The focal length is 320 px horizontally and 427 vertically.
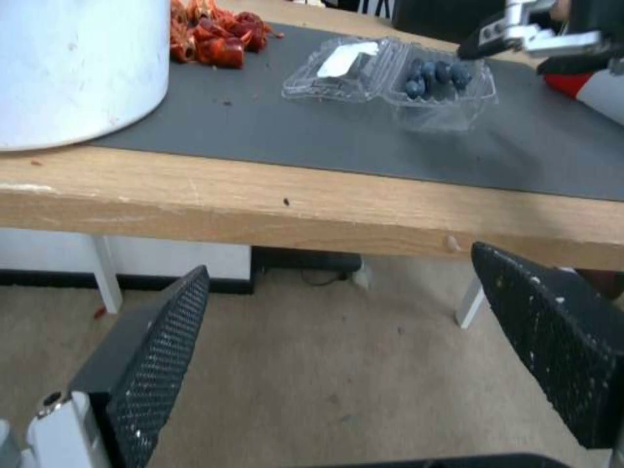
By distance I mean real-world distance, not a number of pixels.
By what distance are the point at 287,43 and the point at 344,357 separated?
78.9cm

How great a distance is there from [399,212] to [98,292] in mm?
1166

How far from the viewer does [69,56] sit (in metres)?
0.190

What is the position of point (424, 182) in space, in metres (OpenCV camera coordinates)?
(0.091, -0.034, 0.256)

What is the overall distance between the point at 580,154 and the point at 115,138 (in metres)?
0.454

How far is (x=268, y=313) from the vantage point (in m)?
1.122

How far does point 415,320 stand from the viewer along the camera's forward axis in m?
1.196

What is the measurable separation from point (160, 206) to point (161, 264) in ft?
3.233

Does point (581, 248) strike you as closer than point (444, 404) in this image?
Yes

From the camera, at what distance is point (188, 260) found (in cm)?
108.5

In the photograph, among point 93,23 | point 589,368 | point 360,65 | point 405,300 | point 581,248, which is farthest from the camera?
point 405,300

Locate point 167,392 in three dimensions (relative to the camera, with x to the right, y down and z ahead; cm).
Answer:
(-4.0, 3.2, 8.8)

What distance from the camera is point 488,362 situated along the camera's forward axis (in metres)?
1.129

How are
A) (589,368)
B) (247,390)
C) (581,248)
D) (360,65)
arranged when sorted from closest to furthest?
(589,368) < (581,248) < (360,65) < (247,390)

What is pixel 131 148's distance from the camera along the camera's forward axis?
0.227 m

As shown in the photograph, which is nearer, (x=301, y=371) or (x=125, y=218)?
(x=125, y=218)

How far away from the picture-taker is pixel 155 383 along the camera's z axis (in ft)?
0.269

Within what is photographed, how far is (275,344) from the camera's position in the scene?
1045 mm

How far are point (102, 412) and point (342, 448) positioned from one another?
0.907 m

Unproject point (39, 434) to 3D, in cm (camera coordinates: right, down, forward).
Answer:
(-5.3, 2.9, 6.1)

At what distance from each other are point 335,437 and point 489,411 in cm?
51.7

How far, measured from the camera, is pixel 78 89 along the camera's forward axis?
202mm

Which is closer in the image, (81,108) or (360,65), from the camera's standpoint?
(81,108)
